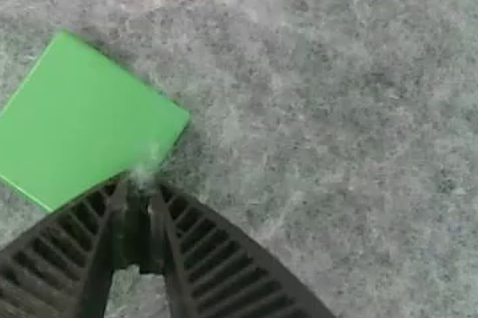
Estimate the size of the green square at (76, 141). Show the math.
Actual size ~ 3.5 cm
Endpoints: (34, 202), (126, 71)
Apparent size = sqrt((126 - 34)**2 + (202 - 71)**2) = 160 px
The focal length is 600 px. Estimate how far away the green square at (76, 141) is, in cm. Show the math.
Distance from the camera = focal length * actual size / apparent size = 600 * 3.5 / 160 = 13.1 cm
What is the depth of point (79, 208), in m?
0.112
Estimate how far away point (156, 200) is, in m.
0.121
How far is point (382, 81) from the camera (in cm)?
15.5
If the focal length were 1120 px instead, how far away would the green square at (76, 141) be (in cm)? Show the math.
Distance from the camera = focal length * actual size / apparent size = 1120 * 3.5 / 160 = 24.5 cm
